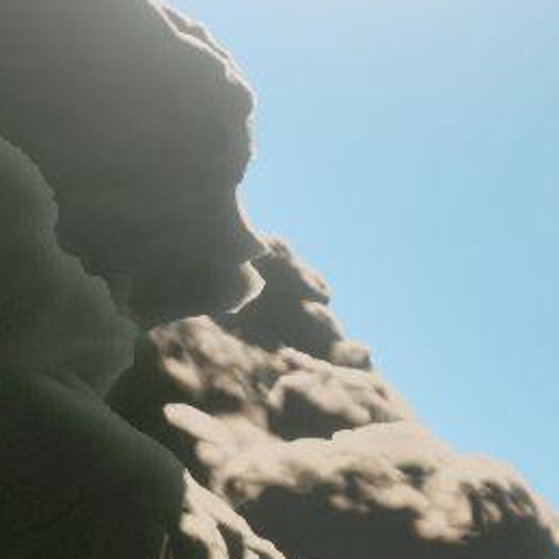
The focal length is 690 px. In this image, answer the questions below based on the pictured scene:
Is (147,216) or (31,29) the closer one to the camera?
(31,29)

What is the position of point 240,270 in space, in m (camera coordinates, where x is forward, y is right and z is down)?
(67.20, -3.76, -0.84)

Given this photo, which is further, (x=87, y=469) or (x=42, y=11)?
(x=42, y=11)

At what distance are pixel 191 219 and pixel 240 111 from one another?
33.3ft

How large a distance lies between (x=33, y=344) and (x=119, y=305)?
1715 centimetres

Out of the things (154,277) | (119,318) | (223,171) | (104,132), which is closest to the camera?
(119,318)

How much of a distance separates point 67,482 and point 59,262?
9.83m

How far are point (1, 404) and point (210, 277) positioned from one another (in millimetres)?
35205

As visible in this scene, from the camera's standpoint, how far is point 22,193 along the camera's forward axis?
2968 cm

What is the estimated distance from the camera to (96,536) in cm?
3041

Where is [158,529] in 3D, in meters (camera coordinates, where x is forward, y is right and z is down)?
(31.08, -5.40, 11.20)

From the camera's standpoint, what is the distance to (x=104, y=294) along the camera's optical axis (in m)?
36.5

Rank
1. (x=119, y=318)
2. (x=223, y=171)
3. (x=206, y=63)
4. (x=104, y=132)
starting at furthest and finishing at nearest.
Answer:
(x=223, y=171), (x=206, y=63), (x=104, y=132), (x=119, y=318)

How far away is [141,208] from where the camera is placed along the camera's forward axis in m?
54.3

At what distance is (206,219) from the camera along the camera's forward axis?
198 ft

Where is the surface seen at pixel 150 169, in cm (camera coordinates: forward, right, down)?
(5120, -953, -811)

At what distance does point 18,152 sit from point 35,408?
1151 centimetres

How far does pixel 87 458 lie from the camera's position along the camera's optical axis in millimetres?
31347

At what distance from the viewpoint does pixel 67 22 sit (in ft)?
147

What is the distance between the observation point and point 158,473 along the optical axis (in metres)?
34.4

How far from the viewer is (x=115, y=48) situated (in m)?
46.8

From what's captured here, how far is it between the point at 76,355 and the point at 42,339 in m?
10.1

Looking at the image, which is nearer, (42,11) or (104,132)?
(42,11)
